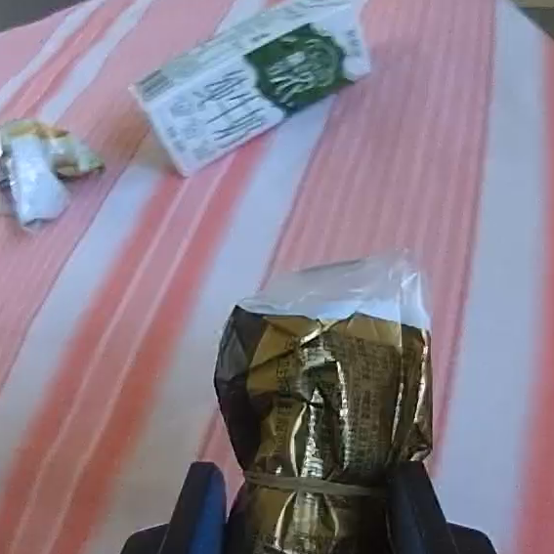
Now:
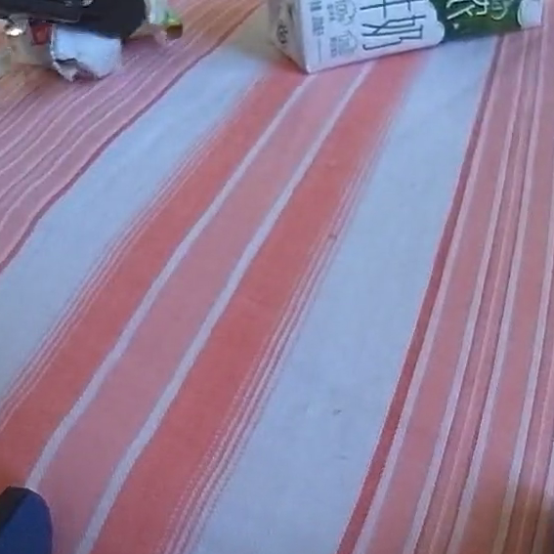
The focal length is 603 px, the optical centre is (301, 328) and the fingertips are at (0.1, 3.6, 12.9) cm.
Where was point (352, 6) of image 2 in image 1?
[200, 123]
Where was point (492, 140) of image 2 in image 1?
[304, 210]
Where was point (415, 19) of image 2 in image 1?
[254, 113]
